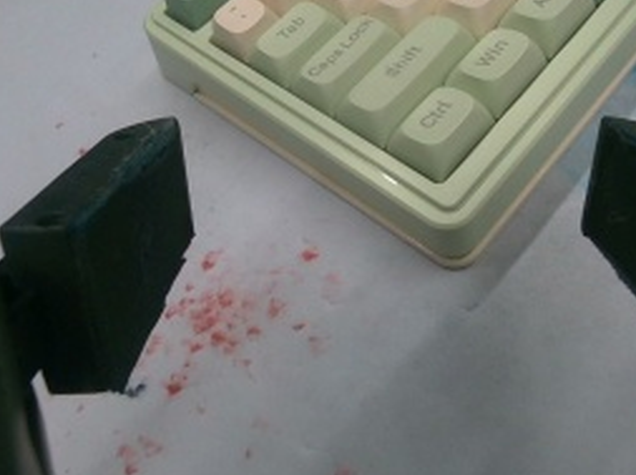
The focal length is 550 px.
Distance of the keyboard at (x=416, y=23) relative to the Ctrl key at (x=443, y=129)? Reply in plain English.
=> About 4.2 centimeters, straight-line.
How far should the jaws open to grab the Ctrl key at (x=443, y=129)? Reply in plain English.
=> 2.2 centimeters or so.
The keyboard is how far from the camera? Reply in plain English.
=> Maybe 15.8 centimeters.
